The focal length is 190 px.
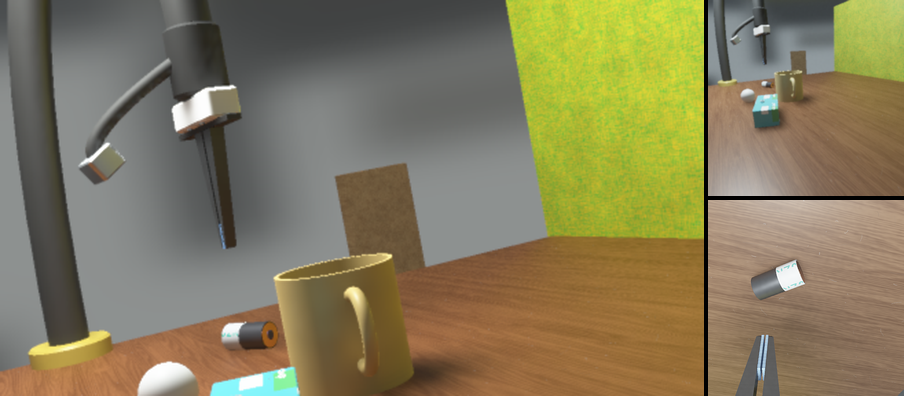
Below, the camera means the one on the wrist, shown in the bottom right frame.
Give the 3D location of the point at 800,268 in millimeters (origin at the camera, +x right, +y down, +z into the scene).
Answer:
(-6, -30, 196)

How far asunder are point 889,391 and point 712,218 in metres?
0.368

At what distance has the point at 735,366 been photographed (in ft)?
0.958

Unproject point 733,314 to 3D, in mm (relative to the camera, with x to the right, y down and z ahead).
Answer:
(-91, 21, 235)

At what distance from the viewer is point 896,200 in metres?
0.176

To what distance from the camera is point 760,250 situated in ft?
0.628

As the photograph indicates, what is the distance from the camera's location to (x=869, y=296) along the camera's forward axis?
9.09 inches

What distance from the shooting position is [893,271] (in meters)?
0.215

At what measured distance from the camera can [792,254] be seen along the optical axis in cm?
19.6

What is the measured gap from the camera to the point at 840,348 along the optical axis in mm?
279

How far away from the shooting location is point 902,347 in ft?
0.929

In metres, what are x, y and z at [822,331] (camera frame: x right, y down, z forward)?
(0.021, 0.044, 0.258)

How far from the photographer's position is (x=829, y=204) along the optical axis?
0.173m
